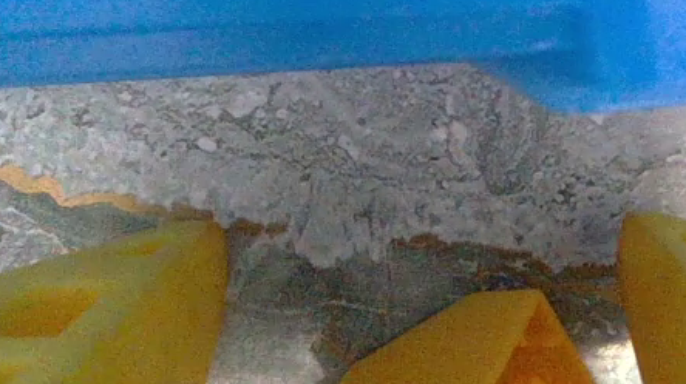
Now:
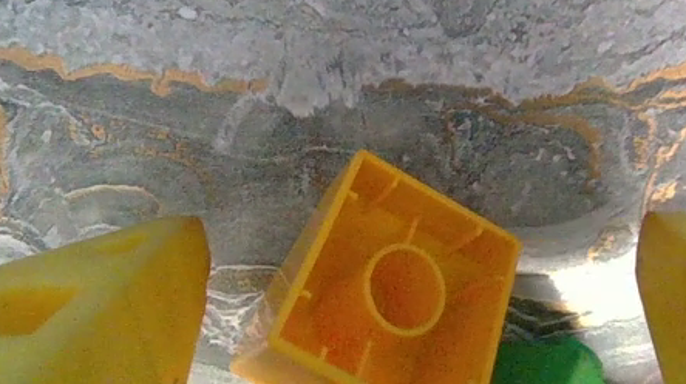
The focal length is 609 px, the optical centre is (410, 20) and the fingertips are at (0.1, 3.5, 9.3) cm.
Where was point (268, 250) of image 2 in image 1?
out of view
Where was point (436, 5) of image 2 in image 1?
[480, 158]
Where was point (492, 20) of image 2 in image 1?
[538, 179]
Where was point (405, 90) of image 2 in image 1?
[438, 247]
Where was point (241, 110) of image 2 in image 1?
[255, 255]
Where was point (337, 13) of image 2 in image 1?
[372, 158]
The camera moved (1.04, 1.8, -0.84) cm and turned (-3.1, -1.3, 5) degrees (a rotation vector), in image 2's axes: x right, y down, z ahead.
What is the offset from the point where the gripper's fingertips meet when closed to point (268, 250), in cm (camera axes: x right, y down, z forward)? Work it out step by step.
Same point in image 1: out of view, so can't triangulate
Estimated depth ≈ 10.8 cm
Right of the camera = (x - centre x) × depth / focal length = (268 - 410) × 10.8 / 609 = -2.5 cm
Down from the camera = (y - centre y) × depth / focal length = (250 - 20) × 10.8 / 609 = 4.1 cm
Offset = (right, down, depth) - fingertips = (-2.5, 4.1, 10.8) - (0.1, 3.5, 9.3) = (-2.6, 0.6, 1.5) cm
Between the fingers? maybe
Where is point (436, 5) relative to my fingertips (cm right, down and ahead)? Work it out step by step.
Same point in image 1: (480, 158)
Lens distortion: small
Without the rotation = (480, 158) rotated by (3.1, 1.3, -5) degrees = (503, 117)
Parallax in y = 117 - 5 = 112 px
Pixels from centre = 117 - 20 = 97 px
Depth = (focal length × move down - pixels from centre × move ahead) / parallax = (609 × 1.8 - 97 × (-0.84)) / 112 = (1096.2 - (-81.48)) / 112 = 1177.68 / 112 = 10.5 cm
Right of the camera = (x - centre x) × depth / focal length = (436 - 410) × 10.5 / 609 = 0.4 cm
Down from the camera = (y - centre y) × depth / focal length = (5 - 20) × 10.5 / 609 = -0.3 cm
Offset = (right, down, depth) - fingertips = (0.4, -0.3, 10.5) - (0.1, 3.5, 9.3) = (0.3, -3.8, 1.2) cm
Between the fingers? no
